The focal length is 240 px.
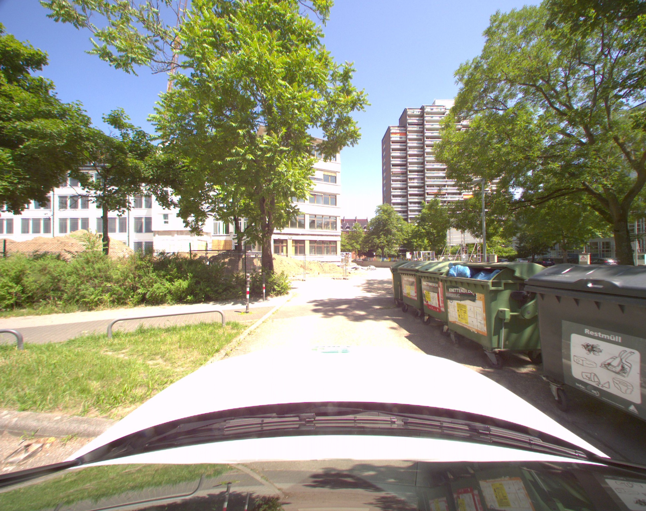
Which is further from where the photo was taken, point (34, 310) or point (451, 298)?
point (34, 310)

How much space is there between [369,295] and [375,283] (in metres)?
5.40

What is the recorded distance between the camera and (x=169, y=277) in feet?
28.1

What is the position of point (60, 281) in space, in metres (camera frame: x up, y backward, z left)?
(-0.82, -7.28, 8.05)

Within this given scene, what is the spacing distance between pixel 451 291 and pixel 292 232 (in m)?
34.8

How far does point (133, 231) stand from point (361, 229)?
46637 millimetres

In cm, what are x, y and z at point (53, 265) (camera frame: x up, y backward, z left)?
(-33, -713, 808)

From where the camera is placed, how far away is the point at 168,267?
874cm

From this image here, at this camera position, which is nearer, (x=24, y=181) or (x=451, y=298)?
(x=451, y=298)

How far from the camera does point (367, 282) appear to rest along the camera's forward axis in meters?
15.9

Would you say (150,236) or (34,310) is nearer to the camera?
(34,310)

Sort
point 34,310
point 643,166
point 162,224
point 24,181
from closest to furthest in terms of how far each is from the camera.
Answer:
1. point 34,310
2. point 24,181
3. point 643,166
4. point 162,224

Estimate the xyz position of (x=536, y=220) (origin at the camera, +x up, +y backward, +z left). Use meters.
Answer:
(2.05, -14.99, -12.97)

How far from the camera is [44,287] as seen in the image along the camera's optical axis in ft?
24.4

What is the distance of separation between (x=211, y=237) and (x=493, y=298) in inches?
1752

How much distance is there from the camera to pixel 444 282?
428 cm

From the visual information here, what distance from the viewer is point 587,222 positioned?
680 inches

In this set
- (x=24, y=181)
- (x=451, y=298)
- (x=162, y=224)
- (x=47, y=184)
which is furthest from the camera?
(x=162, y=224)

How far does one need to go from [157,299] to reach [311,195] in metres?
6.36

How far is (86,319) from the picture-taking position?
5.65 meters

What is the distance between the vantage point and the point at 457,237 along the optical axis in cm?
3166

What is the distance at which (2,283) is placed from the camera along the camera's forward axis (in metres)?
6.86

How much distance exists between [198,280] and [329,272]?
17960 mm
